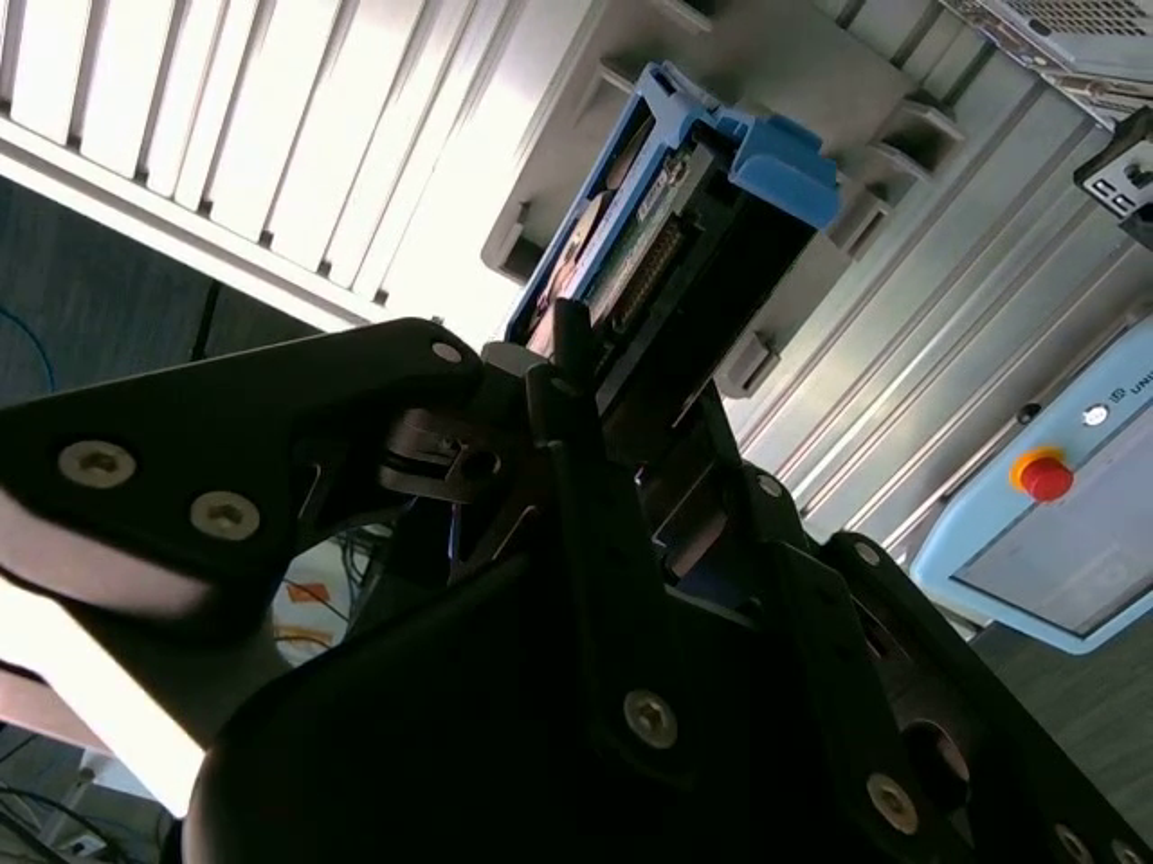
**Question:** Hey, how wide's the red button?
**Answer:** 29 mm

